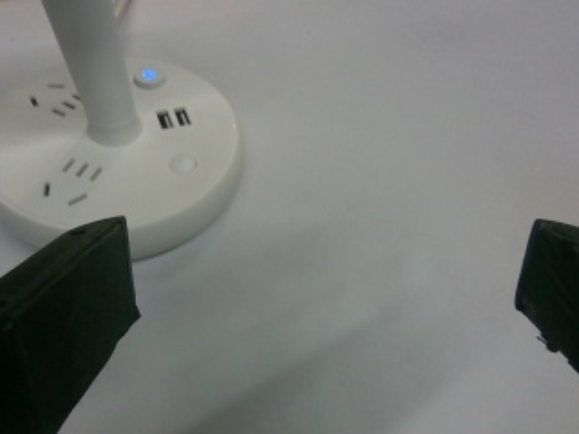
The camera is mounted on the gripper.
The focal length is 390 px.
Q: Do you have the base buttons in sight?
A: Yes
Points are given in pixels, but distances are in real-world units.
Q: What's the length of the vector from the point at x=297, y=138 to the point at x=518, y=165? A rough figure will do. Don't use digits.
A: Fifteen centimetres
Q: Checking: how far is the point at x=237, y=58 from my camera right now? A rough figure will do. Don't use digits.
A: Twenty-eight centimetres
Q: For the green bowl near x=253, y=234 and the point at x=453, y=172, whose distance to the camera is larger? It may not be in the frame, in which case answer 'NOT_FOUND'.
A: NOT_FOUND
